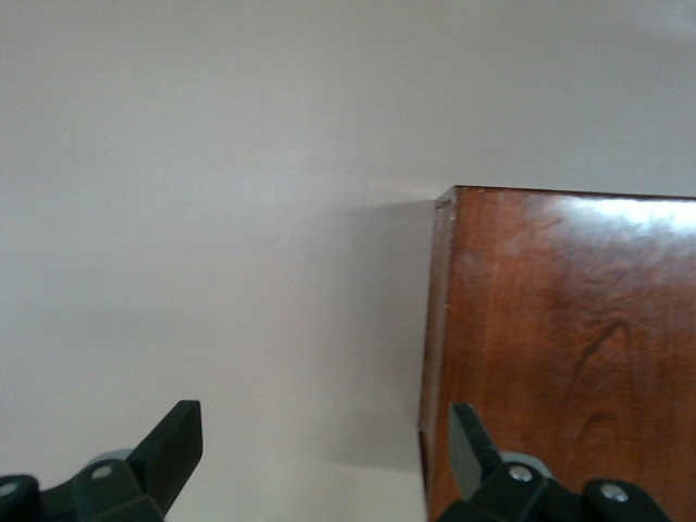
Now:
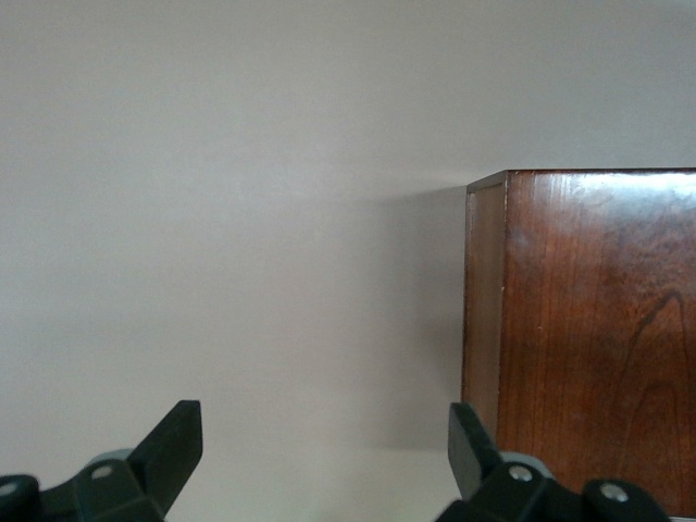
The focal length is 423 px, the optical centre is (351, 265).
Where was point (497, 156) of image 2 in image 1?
[467, 172]
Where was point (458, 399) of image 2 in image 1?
[416, 417]
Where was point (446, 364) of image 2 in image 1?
[405, 381]
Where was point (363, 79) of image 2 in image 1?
[338, 88]
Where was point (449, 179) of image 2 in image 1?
[418, 193]
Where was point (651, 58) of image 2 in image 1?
[627, 83]
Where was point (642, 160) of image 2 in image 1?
[614, 185]
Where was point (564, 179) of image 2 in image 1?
[513, 199]
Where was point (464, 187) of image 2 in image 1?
[432, 202]
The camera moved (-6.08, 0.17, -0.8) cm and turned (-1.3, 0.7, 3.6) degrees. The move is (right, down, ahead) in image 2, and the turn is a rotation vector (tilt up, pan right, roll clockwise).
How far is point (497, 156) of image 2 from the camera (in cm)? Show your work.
Match in image 1: (467, 172)
Lens distortion: small
Corrected for the turn = (467, 172) rotated by (1.3, -0.7, -3.6) degrees = (456, 155)
Parallax in x = 456 - 497 = -41 px
Pixels from centre = 456 - 351 = 105 px
Depth = (focal length · move right - pixels from centre · move ahead) / parallax = (423 · (-6.08) - 105 · (-0.8)) / (-41) = (-2571.84 - (-84)) / (-41) = -2487.84 / (-41) = 60.7 cm
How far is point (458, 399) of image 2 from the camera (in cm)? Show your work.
Match in image 1: (416, 417)
Lens distortion: small
Corrected for the turn = (416, 417) rotated by (1.3, -0.7, -3.6) degrees = (419, 402)
Parallax in x = 419 - 458 = -39 px
Pixels from centre = 419 - 351 = 68 px
Depth = (focal length · move right - pixels from centre · move ahead) / parallax = (423 · (-6.08) - 68 · (-0.8)) / (-39) = (-2571.84 - (-54.4)) / (-39) = -2517.44 / (-39) = 64.5 cm
